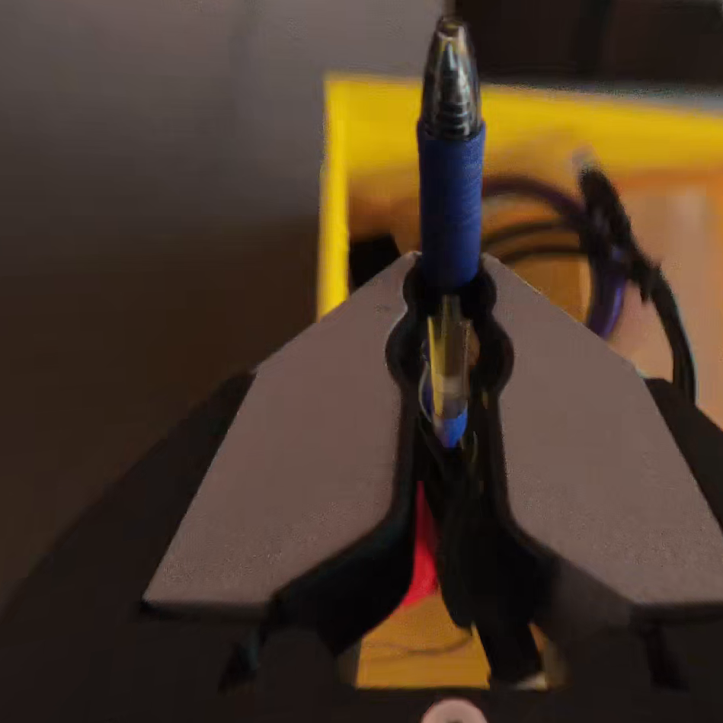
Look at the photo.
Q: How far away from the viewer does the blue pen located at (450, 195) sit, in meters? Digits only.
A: 0.104
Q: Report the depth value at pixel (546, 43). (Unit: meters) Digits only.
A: 0.342
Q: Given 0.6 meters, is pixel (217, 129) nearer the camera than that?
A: Yep
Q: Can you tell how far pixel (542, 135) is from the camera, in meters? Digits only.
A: 0.238
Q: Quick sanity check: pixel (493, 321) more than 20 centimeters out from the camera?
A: Nope
